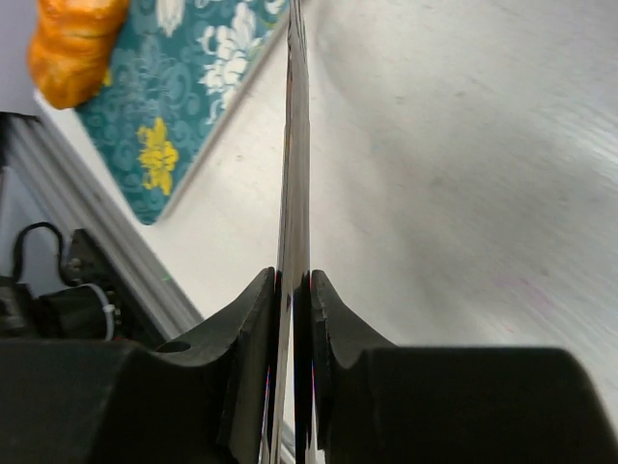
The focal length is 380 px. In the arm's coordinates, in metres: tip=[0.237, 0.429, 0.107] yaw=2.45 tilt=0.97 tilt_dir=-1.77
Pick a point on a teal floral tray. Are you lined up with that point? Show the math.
Teal floral tray: at (185, 53)
Spot straight below the gripper: (382, 257)
Gap right in the image ≈ -0.160 m
Gap up in the image ≈ 0.146 m
Image right, in the arm's axes = (cos(yaw), sin(yaw)) = (cos(2.45), sin(2.45)) = (-0.770, 0.638)
Image up, in the arm's axes = (-sin(yaw), cos(yaw)) = (-0.638, -0.770)
Move = gap right × image right + gap up × image up = -0.160 × (-0.770, 0.638) + 0.146 × (-0.638, -0.770) = (0.030, -0.214) m
New position = tip + move = (0.237, 0.429) + (0.030, -0.214) = (0.267, 0.215) m
Length of the move = √(0.030² + (-0.214)²) = 0.216 m
Lined up (within 0.02 m)? 0.216 ≥ 0.02, so no
